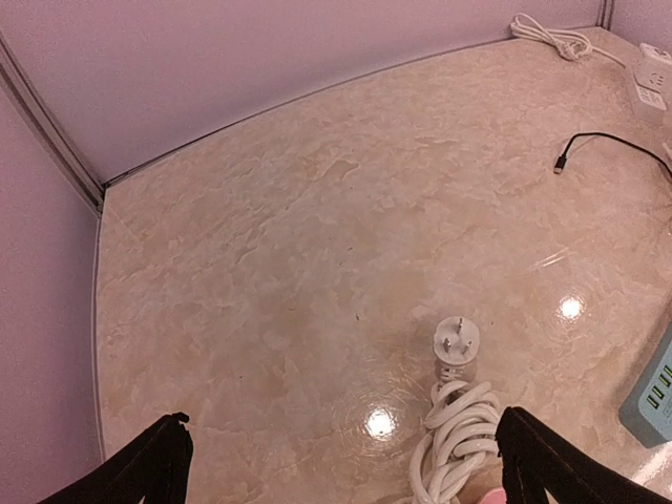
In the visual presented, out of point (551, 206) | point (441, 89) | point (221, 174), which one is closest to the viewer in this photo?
point (551, 206)

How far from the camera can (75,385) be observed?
0.322m

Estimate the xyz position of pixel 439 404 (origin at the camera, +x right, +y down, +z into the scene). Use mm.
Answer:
(68, 102, 228)

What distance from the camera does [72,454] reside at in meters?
0.265

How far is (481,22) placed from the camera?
580 millimetres

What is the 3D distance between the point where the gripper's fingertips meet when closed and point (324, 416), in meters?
0.188

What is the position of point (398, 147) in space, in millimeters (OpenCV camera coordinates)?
(74, -127, 432)

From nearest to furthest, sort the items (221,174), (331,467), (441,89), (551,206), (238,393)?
(331,467) < (238,393) < (551,206) < (221,174) < (441,89)

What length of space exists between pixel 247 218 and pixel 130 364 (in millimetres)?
202

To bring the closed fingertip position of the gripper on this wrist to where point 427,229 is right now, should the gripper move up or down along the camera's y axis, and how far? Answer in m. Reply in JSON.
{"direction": "up", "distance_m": 0.073}

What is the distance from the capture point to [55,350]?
0.315m

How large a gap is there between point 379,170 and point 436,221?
0.318 feet

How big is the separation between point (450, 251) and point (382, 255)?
64 millimetres

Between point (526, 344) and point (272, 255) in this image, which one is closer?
point (526, 344)

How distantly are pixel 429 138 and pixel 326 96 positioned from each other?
0.193 metres

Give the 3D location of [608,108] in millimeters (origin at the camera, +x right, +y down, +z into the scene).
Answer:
(409, -217, 427)

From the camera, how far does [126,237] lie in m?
0.429

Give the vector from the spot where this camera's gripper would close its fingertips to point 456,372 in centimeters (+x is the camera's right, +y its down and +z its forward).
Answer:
(8.3, 3.4, 15.1)

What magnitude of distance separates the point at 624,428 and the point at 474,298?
174mm

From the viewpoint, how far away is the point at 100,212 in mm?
524

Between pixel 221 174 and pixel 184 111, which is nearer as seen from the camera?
pixel 221 174

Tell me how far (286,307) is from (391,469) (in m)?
0.167

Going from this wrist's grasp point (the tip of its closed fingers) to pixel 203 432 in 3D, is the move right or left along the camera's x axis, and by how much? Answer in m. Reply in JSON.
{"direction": "left", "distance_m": 0.113}

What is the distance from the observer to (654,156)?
14.09 inches

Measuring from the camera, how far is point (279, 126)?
19.87 inches

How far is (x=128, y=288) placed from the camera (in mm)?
378

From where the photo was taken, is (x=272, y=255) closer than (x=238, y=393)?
No
